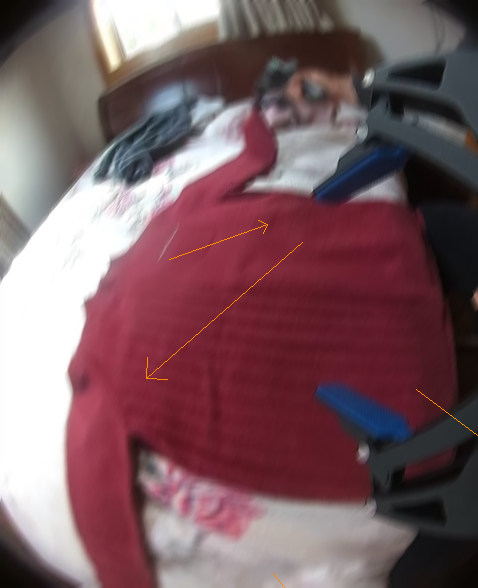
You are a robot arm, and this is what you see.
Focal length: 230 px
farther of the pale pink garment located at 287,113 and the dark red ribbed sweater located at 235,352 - The pale pink garment
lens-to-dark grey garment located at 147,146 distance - 26.8 inches
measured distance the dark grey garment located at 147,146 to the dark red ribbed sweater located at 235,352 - 34.2 inches
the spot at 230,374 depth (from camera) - 9.3 inches
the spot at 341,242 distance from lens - 12.4 inches
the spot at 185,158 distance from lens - 26.1 inches
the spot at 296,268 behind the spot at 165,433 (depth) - 4.0 inches
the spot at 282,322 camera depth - 10.3 inches
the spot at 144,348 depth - 10.9 inches
